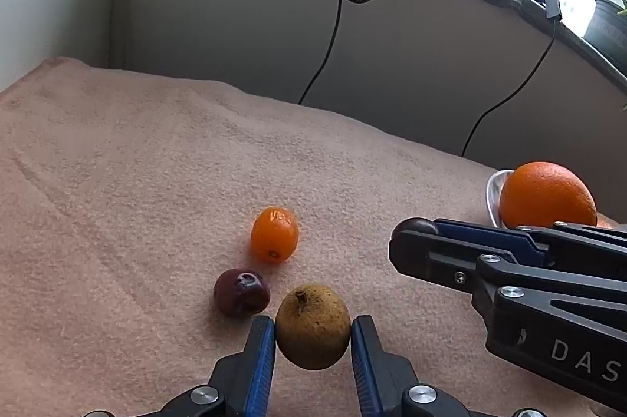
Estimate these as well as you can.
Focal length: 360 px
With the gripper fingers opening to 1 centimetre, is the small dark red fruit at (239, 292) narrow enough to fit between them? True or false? False.
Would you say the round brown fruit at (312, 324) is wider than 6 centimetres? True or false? False.
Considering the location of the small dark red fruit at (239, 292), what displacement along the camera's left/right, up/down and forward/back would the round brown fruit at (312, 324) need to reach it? 3.0 centimetres left; 0.4 centimetres up; 3.4 centimetres forward.
